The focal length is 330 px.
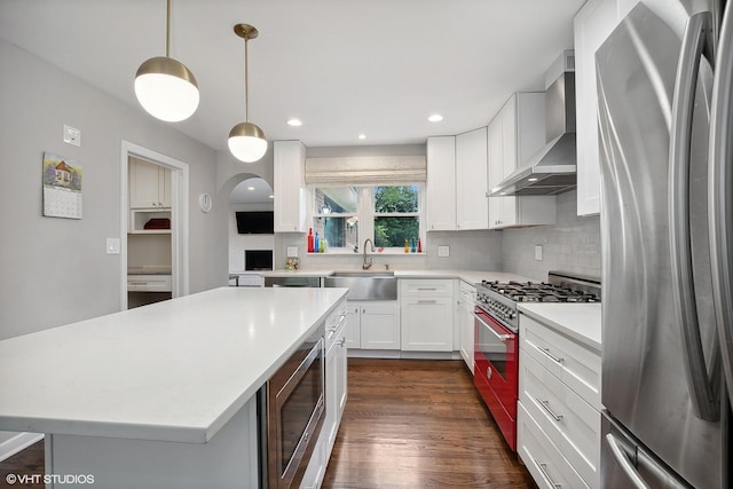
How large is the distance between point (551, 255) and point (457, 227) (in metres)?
1.14

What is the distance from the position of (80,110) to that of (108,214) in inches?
31.1

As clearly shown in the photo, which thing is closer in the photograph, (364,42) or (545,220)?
(364,42)

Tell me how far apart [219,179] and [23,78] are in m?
2.30

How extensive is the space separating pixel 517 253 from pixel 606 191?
268 centimetres

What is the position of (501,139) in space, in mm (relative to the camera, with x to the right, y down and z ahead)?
(1217, -953, 2971)

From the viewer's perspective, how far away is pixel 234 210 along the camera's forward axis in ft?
29.4

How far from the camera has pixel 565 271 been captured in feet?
7.97

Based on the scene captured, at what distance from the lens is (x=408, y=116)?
3.12 m

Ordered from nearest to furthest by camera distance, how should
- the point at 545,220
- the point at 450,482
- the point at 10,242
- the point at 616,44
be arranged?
the point at 616,44 → the point at 450,482 → the point at 10,242 → the point at 545,220

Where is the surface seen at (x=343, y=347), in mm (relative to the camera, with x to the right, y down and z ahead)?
(-150, 660, 2104)

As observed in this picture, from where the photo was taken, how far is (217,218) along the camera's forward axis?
4328 millimetres

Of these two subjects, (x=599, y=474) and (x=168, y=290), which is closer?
(x=599, y=474)

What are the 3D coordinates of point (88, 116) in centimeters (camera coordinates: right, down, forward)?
(-213, -98, 252)

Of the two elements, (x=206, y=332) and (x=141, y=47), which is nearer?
(x=206, y=332)

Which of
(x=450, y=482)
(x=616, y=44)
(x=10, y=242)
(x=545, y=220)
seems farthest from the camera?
(x=545, y=220)

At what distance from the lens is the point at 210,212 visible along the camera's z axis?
4.18 metres

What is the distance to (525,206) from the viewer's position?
261 centimetres

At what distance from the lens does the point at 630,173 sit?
0.82 m

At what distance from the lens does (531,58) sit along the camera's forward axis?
217 cm

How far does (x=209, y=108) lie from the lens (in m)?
2.96

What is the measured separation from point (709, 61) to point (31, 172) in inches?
125

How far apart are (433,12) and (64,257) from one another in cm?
287
